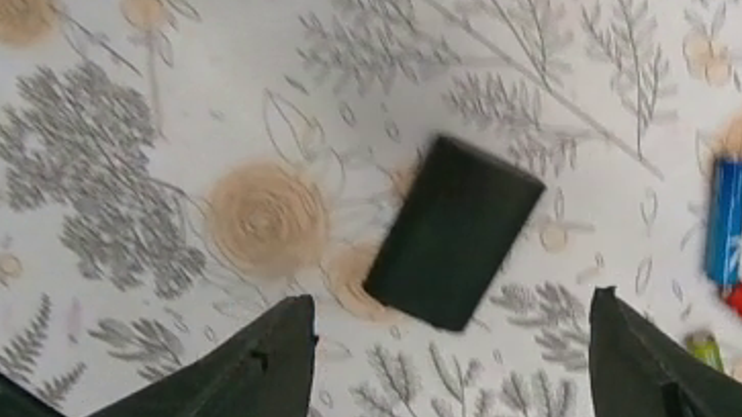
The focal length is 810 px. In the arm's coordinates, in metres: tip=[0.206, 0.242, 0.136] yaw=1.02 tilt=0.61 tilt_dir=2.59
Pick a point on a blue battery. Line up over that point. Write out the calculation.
Blue battery: pixel (728, 170)
Going straight down, the gripper lands at: (455, 175)
Offset right in the picture ≈ 0.089 m
Offset up in the picture ≈ 0.003 m
Picture right, in the arm's axes = (cos(yaw), sin(yaw)) = (cos(1.02), sin(1.02)) = (0.523, 0.852)
Picture up, in the arm's axes = (-sin(yaw), cos(yaw)) = (-0.852, 0.523)
Move = offset right × picture right + offset up × picture up = 0.089 × (0.523, 0.852) + 0.003 × (-0.852, 0.523) = (0.044, 0.077) m
Target = tip + move = (0.206, 0.242) + (0.044, 0.077) = (0.250, 0.319) m
Distance to move = √(0.044² + 0.077²) = 0.089 m
Lined up to begin with (within 0.02 m)? 0.089 ≥ 0.02, so no
